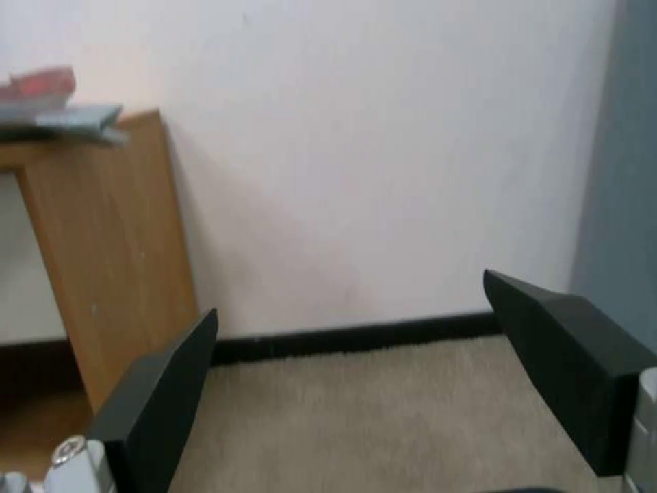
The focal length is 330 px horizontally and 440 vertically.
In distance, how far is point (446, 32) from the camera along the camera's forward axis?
598mm

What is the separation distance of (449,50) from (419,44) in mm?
57

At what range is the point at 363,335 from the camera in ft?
2.557

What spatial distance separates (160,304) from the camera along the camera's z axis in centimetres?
58.4

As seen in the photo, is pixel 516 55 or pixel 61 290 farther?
pixel 516 55

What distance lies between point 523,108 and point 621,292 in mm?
320

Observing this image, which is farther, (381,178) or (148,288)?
(381,178)

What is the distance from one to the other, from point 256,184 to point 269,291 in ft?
0.608

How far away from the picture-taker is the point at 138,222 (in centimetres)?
53.1

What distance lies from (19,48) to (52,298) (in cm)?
44.9

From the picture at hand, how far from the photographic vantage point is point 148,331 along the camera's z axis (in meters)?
0.543

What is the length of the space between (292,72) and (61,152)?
0.373m

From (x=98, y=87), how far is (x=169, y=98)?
0.129m

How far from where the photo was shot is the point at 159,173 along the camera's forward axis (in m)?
0.604

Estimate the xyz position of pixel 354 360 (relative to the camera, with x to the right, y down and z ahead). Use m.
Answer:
(0.060, 0.195, 0.774)

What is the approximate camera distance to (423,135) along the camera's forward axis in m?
0.652

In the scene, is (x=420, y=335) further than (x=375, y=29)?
Yes

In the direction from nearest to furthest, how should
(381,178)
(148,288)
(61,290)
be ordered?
(61,290) → (148,288) → (381,178)

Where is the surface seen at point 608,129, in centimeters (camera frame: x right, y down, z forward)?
(55.0, -17.7, 64.2)

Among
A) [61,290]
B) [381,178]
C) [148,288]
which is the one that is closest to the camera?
[61,290]

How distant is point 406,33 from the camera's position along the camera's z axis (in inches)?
23.51

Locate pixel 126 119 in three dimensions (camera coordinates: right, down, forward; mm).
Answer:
(-318, -153, 515)

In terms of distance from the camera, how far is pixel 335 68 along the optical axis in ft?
2.008
